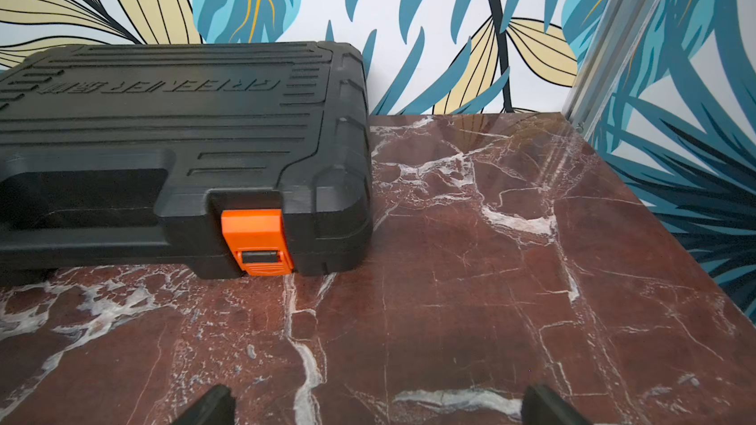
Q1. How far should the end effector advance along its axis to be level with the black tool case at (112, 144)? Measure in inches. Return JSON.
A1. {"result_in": 5.9}

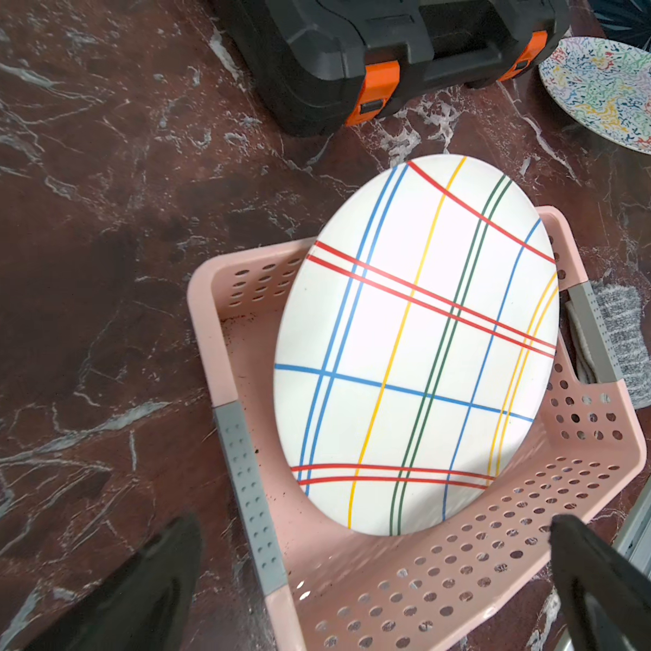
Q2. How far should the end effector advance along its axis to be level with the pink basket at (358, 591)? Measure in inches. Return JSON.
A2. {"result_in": 3.0}

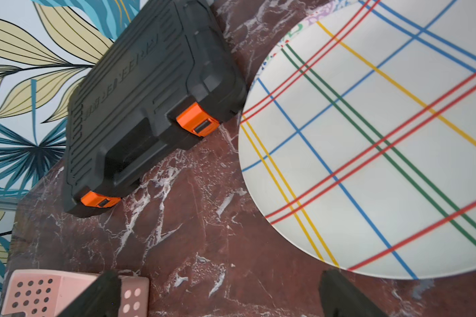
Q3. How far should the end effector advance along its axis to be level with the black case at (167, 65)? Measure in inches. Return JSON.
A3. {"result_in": 10.6}

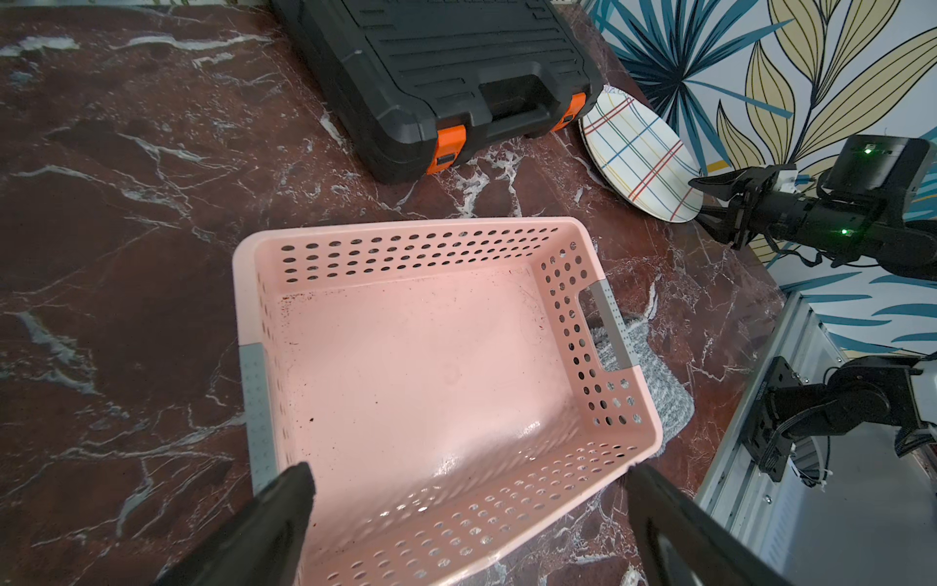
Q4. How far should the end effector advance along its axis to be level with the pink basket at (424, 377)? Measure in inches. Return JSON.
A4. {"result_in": 6.7}

